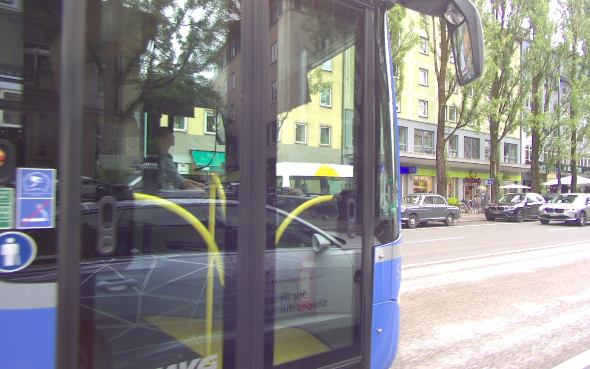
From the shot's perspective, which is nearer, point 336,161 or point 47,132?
point 47,132

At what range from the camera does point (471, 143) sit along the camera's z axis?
116ft

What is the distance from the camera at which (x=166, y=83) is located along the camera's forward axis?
4.37 ft

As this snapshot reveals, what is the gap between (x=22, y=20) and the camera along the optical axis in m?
1.22

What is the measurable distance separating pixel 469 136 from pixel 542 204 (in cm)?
1854

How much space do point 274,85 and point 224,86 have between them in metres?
0.91

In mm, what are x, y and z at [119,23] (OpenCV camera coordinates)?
(-655, -576, 1254)

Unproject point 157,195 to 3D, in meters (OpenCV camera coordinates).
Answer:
(-0.57, 0.04, 1.38)

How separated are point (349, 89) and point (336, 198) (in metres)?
0.59

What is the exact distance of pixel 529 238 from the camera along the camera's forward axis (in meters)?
10.7

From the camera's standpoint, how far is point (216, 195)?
6.93 ft

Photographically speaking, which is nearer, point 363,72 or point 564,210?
point 363,72

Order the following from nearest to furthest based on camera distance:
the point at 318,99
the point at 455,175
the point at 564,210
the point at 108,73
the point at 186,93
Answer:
the point at 108,73 → the point at 186,93 → the point at 318,99 → the point at 564,210 → the point at 455,175

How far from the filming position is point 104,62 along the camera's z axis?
121 cm

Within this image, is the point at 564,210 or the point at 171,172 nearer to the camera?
the point at 171,172

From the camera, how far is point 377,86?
1.91 meters

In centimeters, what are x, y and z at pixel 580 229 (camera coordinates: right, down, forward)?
(1156, 173, 1360)

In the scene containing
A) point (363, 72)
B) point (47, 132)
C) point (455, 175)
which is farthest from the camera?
point (455, 175)

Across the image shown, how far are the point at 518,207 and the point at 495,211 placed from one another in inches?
47.1

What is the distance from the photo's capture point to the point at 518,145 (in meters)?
40.3

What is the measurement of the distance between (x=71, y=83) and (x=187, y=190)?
1.76ft

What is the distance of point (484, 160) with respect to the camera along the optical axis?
33.5 metres

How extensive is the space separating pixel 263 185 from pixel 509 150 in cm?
4560
